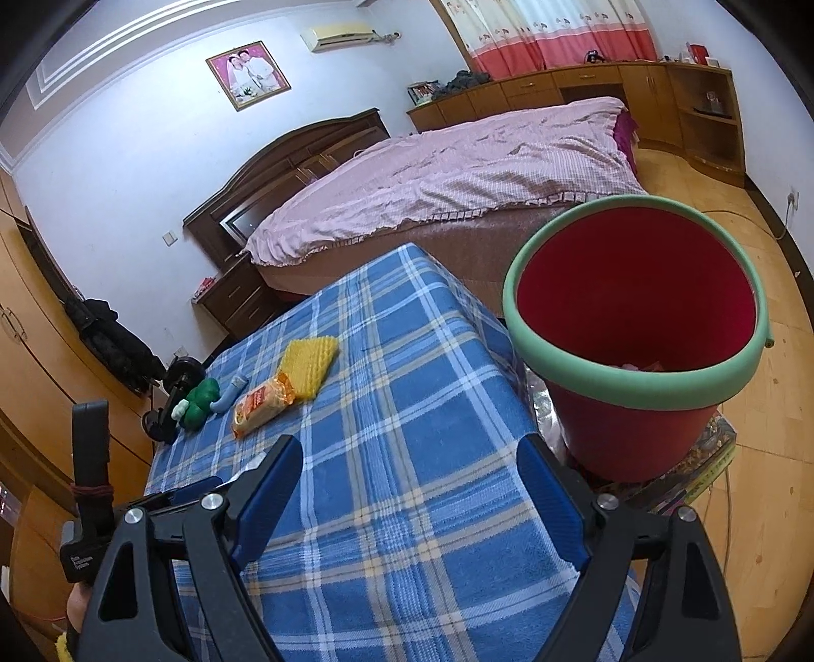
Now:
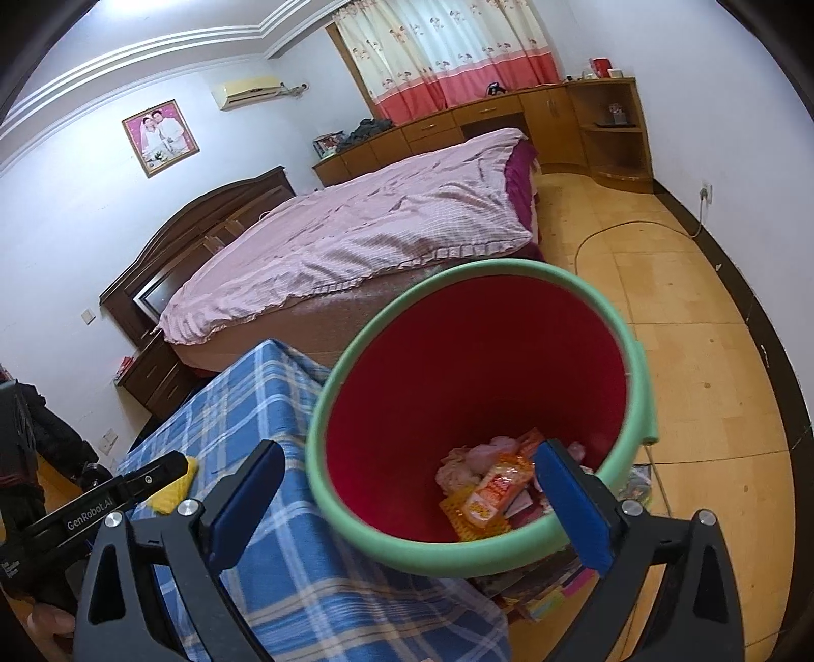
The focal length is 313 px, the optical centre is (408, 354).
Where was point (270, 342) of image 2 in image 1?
[413, 245]
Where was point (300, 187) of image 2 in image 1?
[394, 130]
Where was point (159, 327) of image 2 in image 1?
[246, 250]
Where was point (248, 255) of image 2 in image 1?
[346, 187]
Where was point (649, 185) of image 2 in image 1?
[741, 179]
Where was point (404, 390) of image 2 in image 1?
[564, 293]
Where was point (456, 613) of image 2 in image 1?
hidden
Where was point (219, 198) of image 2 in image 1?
[312, 134]
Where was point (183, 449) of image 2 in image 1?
[313, 335]
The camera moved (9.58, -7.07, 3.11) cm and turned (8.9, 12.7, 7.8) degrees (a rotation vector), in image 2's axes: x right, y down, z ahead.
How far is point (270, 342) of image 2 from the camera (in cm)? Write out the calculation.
In image 1: (413, 245)
Lens distortion: too large to triangulate
Depth ≈ 44.3 cm
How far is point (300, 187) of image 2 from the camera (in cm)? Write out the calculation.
In image 1: (394, 130)
Lens distortion: too large to triangulate
Depth ≈ 287.1 cm
